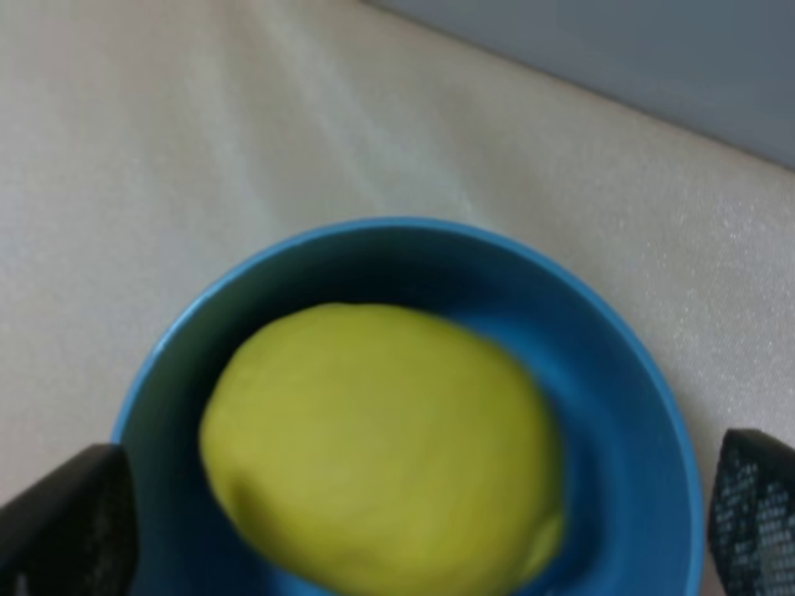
Gripper-view vertical move to the blue bowl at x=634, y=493 ... down
approach-axis distance from fingertips to the lemon (millimeters) ... 16
the blue bowl left/right of gripper ... right
camera-to-blue bowl distance (millimeters) ... 155
